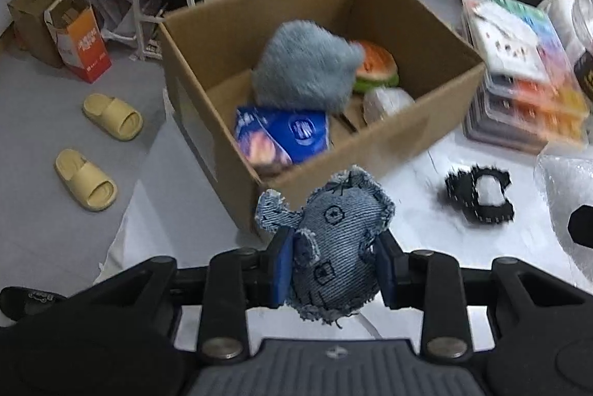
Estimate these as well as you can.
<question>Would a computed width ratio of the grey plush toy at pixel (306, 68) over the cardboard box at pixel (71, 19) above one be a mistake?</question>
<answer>Yes</answer>
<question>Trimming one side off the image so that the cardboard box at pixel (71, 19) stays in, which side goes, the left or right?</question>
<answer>Right</answer>
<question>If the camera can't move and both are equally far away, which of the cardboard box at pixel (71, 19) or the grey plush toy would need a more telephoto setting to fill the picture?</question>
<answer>The grey plush toy</answer>
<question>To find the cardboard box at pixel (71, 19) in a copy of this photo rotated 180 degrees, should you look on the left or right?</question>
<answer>Right</answer>
